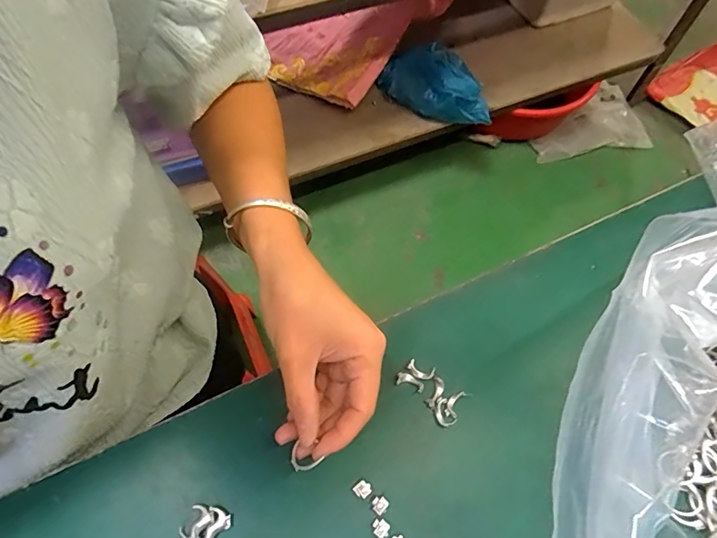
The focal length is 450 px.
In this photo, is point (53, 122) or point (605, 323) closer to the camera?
point (53, 122)

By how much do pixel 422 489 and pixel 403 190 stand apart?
3.494ft

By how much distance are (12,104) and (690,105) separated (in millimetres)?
1691

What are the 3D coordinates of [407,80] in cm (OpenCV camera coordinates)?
(11.8, -45.3, 108.6)

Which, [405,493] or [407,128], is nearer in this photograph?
[405,493]

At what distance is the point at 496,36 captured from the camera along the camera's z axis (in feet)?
3.88

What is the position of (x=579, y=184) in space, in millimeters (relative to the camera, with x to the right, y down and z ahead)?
(621, -239, 1274)

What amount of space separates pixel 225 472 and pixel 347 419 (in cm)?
9.1

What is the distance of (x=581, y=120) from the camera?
1.36 meters

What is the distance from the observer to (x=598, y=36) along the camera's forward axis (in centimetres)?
124.8

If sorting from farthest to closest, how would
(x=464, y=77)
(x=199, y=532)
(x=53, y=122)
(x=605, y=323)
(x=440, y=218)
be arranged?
(x=440, y=218) > (x=464, y=77) > (x=199, y=532) > (x=605, y=323) > (x=53, y=122)

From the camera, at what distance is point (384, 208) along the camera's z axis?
125.8 centimetres

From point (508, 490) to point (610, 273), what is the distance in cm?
18.1

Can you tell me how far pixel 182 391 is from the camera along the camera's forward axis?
411 millimetres

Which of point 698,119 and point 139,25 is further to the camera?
point 698,119

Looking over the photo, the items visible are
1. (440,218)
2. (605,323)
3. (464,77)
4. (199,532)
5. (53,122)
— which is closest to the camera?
(53,122)

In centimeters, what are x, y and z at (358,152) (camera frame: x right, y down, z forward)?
(0.1, -28.0, 108.6)

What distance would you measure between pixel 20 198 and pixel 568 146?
1.39 meters

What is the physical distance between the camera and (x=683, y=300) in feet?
0.62

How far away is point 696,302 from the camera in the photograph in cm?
18.5

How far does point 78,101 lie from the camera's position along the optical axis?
19.5 centimetres

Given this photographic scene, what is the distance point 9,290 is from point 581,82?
137.9 cm

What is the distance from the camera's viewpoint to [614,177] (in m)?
1.27
